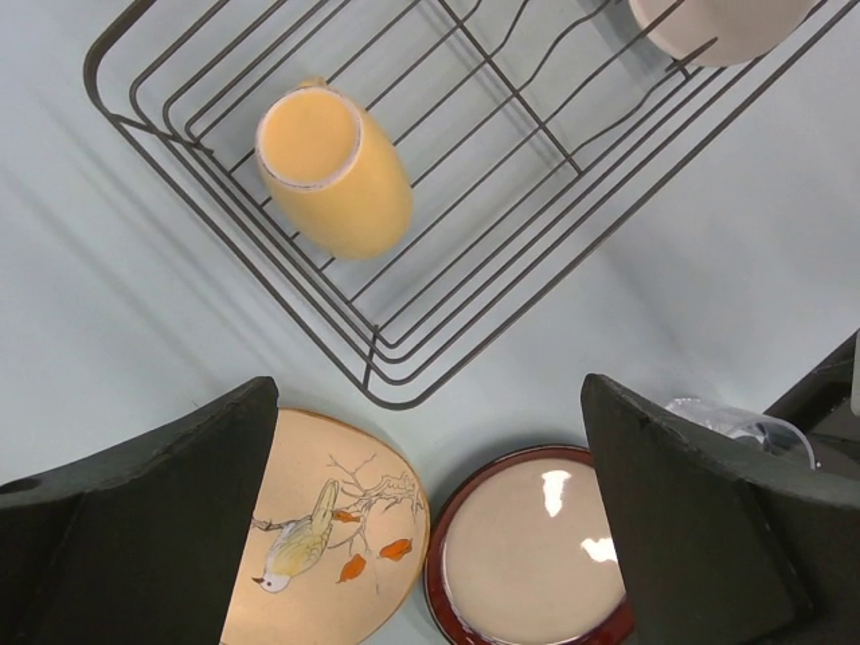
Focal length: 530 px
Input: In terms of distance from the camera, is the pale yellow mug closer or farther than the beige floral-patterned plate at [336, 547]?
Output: closer
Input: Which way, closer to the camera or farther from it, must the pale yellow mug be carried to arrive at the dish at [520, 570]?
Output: farther
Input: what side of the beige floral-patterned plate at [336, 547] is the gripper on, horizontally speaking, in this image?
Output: right
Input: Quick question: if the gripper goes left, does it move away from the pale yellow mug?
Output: no
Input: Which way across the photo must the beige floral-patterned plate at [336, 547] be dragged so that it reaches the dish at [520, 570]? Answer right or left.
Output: right
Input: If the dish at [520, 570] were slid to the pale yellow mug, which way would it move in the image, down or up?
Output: up
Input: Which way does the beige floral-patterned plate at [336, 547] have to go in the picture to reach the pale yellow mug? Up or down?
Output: up
